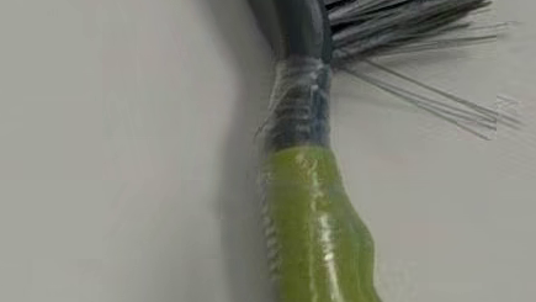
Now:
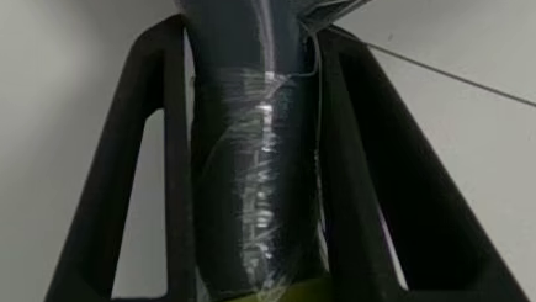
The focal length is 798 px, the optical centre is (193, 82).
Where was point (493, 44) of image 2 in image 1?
[403, 76]
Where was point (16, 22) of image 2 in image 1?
[123, 56]
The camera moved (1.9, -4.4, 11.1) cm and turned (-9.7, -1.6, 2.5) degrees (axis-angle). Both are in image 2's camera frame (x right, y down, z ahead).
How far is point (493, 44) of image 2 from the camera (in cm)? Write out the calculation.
In image 1: (403, 76)
Lens distortion: small
With the camera's turn undone = (403, 76) rotated by (9.7, 1.6, -2.5) degrees = (427, -71)
Parallax in y = -71 - 44 = -115 px
Pixels from centre = -71 - 82 = -153 px
Depth = (focal length * move down - pixels from centre * move ahead) / parallax = (798 * (-4.4) - (-153) * 11.1) / (-115) = (-3511.2 - (-1698.3)) / (-115) = -1812.9 / (-115) = 15.8 cm
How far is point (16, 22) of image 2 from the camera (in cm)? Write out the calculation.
In image 1: (123, 56)
Lens distortion: small
With the camera's turn undone = (123, 56) rotated by (9.7, 1.6, -2.5) degrees = (140, -78)
Parallax in x = 140 - 16 = 124 px
Pixels from centre = 140 - 193 = -53 px
Depth = (focal length * move right - pixels from centre * move ahead) / parallax = (798 * 1.9 - (-53) * 11.1) / 124 = (1516.2 - (-588.3)) / 124 = 2104.5 / 124 = 17.0 cm
